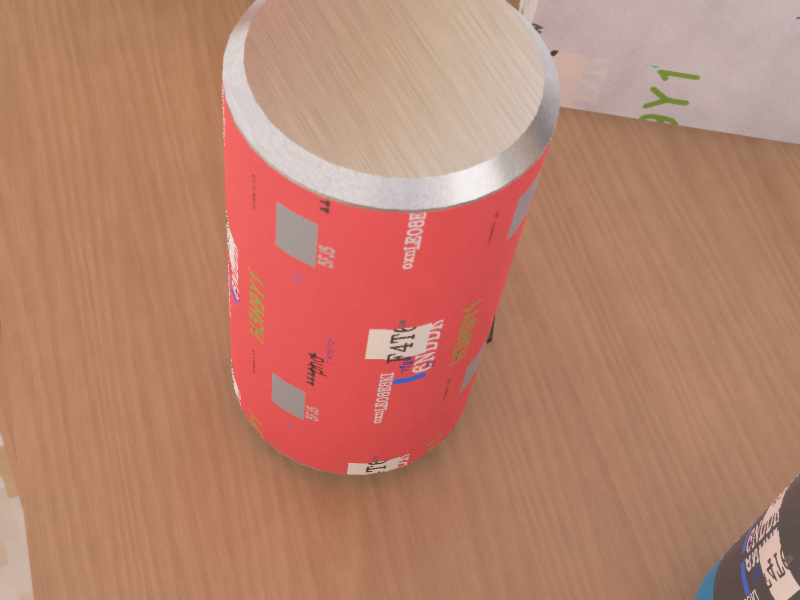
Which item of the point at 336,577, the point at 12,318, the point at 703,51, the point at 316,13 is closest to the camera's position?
the point at 316,13

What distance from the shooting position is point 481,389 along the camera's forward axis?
1.071ft

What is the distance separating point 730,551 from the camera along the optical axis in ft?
0.929

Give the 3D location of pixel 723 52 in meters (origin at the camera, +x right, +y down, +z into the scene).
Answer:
(0.100, -0.077, 0.360)

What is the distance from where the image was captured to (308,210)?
0.705 feet

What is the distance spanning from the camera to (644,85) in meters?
0.375

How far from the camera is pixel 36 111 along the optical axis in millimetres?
364

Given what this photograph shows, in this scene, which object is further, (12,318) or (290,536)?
(12,318)

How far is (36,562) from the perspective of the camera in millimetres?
287

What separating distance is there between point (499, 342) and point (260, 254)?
115 millimetres

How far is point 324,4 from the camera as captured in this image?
0.753ft

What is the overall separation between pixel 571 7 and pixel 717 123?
7.0 cm

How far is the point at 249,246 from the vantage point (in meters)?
0.241

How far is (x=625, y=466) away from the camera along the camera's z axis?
1.043ft

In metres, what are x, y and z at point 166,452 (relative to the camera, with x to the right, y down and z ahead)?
(-0.061, 0.040, 0.306)

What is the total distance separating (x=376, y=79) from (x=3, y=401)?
15.2 cm

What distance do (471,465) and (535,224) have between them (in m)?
0.086

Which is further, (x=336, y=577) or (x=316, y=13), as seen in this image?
(x=336, y=577)

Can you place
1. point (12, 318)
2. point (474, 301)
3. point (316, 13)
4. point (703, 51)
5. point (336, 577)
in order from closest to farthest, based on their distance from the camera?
point (316, 13), point (474, 301), point (336, 577), point (12, 318), point (703, 51)

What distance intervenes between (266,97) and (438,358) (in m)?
0.076

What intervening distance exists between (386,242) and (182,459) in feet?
0.382

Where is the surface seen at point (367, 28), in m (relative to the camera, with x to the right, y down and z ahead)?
(-0.006, -0.053, 0.227)
